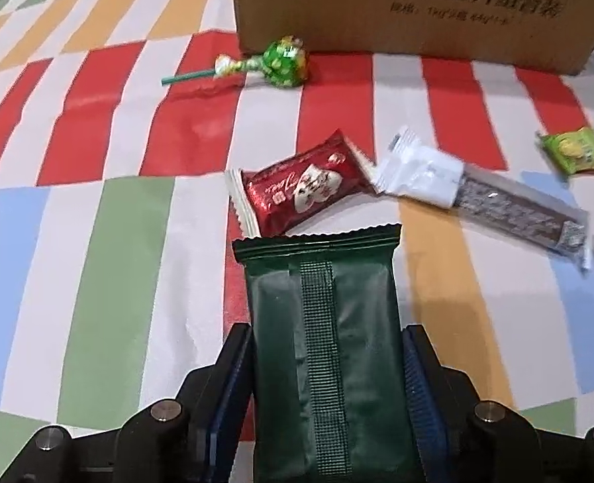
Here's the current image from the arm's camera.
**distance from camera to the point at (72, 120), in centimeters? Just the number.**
19.7

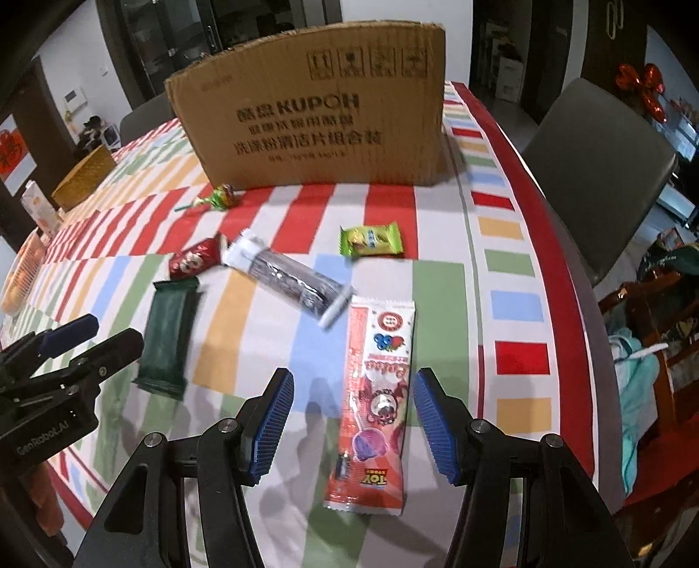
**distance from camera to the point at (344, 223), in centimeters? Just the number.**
20.9

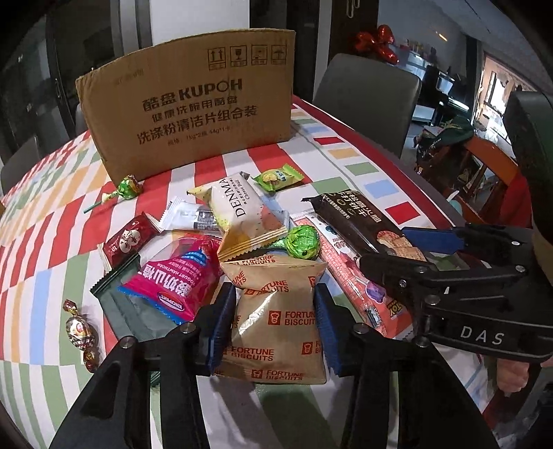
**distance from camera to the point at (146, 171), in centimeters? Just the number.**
20.5

